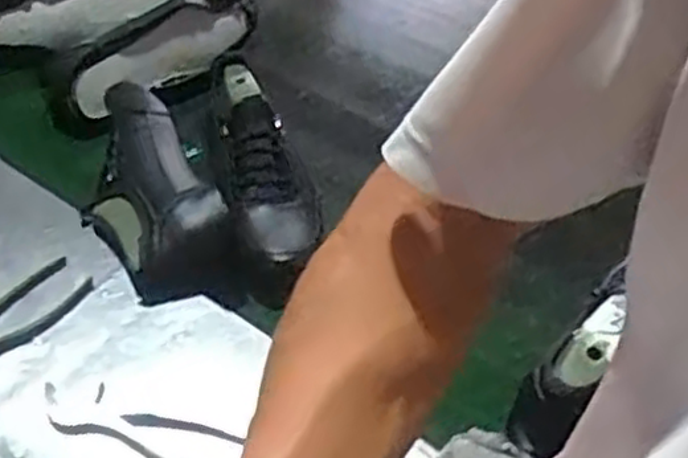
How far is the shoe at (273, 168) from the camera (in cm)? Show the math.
Opposite edges: (223, 57), (286, 302)
True size across the line of sight ≈ 25.4 cm
Apparent size = √((286 - 223)² + (302 - 57)²) = 253 px
Focal length ≈ 890 px
Distance = focal length × true size / apparent size = 890 × 25.4 / 253 = 89.4 cm
